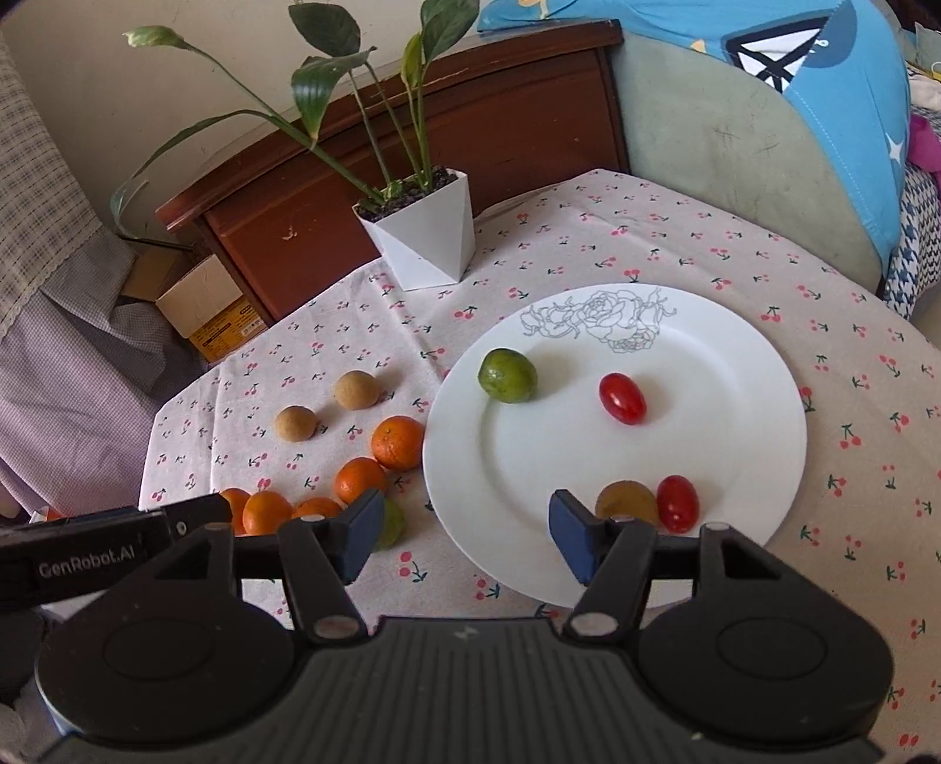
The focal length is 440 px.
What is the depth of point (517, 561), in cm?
18.0
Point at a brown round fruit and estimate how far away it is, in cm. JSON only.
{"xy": [295, 425], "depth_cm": 27.9}
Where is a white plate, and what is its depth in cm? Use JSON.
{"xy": [723, 422], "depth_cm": 19.3}
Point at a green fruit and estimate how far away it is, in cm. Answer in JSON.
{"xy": [507, 378], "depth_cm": 23.2}
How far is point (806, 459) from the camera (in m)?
0.167
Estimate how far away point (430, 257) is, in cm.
34.0
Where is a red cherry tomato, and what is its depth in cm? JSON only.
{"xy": [677, 502], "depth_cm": 16.1}
